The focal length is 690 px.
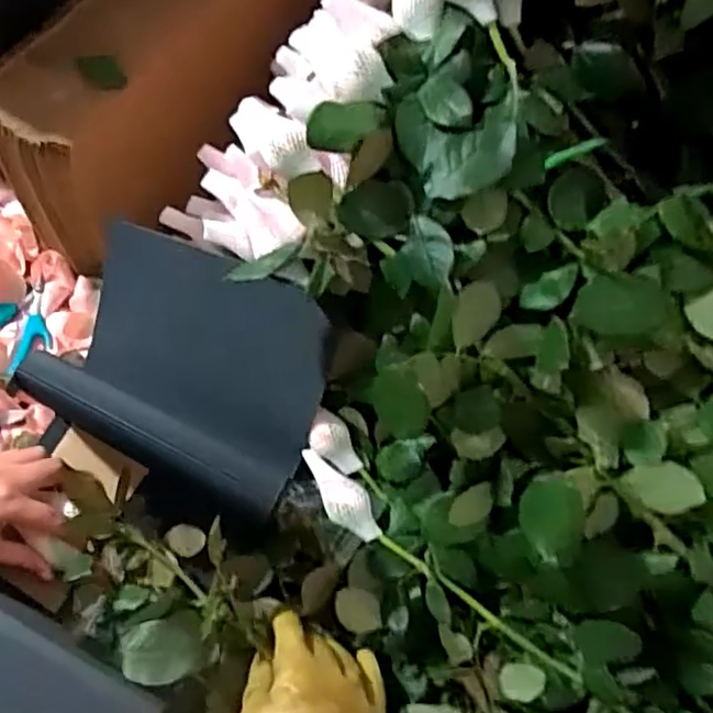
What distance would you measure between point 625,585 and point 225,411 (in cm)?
30.7

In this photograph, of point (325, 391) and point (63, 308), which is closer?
point (325, 391)

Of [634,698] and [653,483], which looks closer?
[653,483]

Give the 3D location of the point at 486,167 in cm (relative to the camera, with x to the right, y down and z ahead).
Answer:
(7.1, -11.7, 46.5)

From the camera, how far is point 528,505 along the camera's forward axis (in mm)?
493

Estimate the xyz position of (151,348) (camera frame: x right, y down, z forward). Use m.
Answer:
(-0.176, -0.006, 0.554)

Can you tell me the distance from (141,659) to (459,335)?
1.047 feet

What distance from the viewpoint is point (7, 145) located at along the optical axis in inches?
21.22

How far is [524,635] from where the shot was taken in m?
0.553

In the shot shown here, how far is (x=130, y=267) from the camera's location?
0.542 metres

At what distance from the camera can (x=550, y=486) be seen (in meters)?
0.490

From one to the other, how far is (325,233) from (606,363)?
7.99 inches

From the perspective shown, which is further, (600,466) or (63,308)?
(63,308)

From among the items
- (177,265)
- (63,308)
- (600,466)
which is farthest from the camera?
(63,308)

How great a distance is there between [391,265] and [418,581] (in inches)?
9.68

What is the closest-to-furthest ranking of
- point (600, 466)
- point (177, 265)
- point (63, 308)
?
point (600, 466) → point (177, 265) → point (63, 308)

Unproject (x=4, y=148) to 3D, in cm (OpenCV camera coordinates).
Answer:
(-30.9, -18.2, 54.9)

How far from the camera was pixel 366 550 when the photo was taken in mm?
556

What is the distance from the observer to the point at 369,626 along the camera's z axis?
54.4cm

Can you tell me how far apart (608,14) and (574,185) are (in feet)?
0.362

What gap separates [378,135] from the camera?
457 mm

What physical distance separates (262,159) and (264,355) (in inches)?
6.02

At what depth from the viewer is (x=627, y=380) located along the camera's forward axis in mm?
514
